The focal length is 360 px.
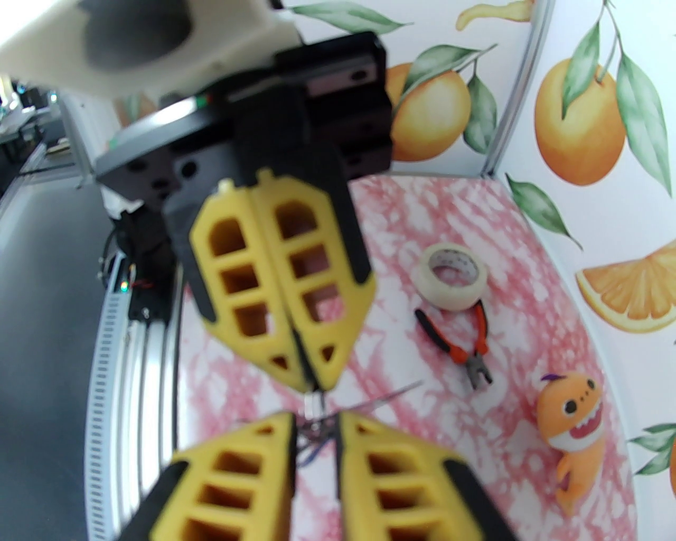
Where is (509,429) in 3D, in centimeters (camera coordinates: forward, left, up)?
(39.0, -27.1, -24.4)

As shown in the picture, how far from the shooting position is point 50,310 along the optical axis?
0.450 meters

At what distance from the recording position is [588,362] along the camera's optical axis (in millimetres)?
458

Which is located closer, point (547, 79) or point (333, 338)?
point (333, 338)

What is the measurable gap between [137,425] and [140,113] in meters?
0.599

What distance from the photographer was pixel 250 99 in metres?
0.093

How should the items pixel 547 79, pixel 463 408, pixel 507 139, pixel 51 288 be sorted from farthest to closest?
pixel 507 139 > pixel 547 79 > pixel 51 288 > pixel 463 408

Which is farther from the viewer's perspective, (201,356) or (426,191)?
(426,191)

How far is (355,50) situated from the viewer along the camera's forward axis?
3.76 inches

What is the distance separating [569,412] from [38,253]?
0.921 metres

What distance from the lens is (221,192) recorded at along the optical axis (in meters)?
0.093

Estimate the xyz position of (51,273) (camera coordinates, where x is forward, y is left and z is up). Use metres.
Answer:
(0.497, 0.484, -0.032)

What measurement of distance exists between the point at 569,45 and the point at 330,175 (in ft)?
2.518

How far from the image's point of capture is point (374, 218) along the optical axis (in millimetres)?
642

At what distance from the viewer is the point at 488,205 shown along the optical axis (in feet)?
2.320

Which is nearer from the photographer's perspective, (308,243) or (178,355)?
(308,243)

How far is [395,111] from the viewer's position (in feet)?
2.342

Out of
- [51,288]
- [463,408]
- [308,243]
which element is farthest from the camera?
[51,288]

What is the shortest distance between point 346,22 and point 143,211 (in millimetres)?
489

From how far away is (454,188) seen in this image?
0.736m

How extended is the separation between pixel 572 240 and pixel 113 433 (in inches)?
33.93

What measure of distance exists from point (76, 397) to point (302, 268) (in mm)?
468

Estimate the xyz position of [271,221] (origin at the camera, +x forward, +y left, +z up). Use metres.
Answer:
(0.093, 0.012, 0.009)
